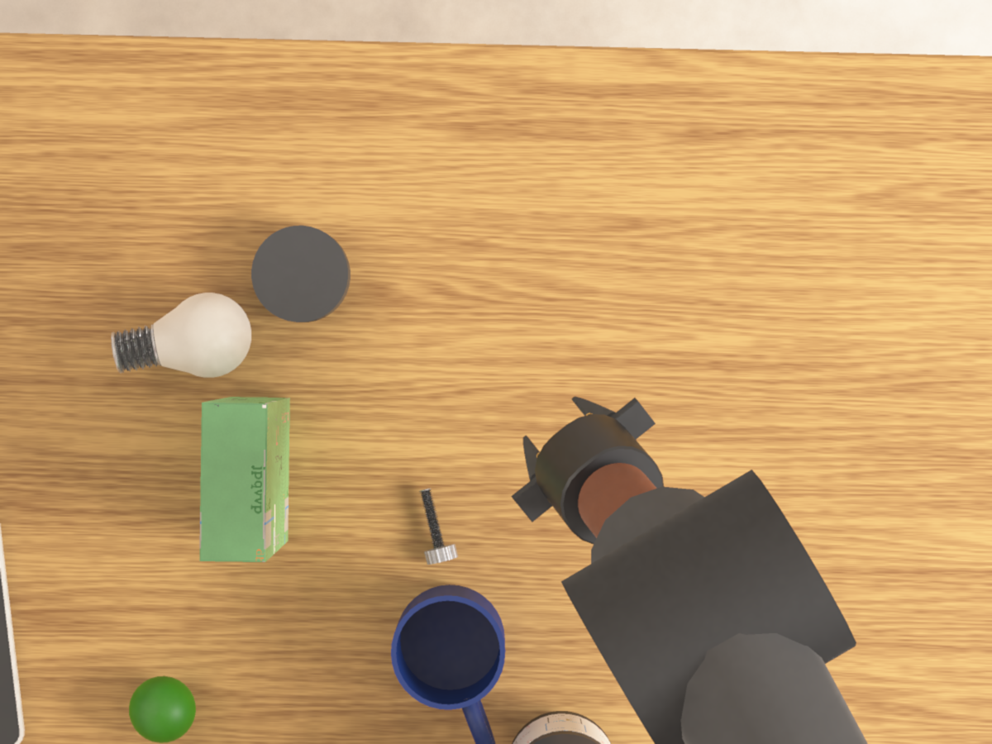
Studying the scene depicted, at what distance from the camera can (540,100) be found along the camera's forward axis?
1733 millimetres

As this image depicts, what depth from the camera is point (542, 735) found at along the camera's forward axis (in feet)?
5.400

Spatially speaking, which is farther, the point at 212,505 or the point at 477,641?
the point at 477,641

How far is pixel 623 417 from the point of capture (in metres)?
1.576

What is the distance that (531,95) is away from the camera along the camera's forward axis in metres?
1.733

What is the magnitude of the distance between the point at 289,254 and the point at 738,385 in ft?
0.924

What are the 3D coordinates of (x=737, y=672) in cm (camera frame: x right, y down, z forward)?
(11.3, 14.1, 134.5)

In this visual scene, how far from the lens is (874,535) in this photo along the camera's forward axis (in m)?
1.736

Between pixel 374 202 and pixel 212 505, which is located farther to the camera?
pixel 374 202

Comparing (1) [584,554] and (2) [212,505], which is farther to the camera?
(1) [584,554]

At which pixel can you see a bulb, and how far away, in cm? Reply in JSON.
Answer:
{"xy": [188, 338], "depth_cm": 168.6}

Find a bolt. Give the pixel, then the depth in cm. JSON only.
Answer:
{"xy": [433, 523], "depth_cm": 172.3}

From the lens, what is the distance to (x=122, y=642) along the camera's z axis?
1.736m

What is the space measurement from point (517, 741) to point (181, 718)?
200mm

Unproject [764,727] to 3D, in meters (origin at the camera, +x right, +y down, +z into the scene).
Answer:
(0.124, 0.164, 1.330)

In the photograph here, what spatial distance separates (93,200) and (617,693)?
0.435 m

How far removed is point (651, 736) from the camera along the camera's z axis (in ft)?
4.475

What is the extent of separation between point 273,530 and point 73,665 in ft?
0.647

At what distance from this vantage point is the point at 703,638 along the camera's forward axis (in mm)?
1353
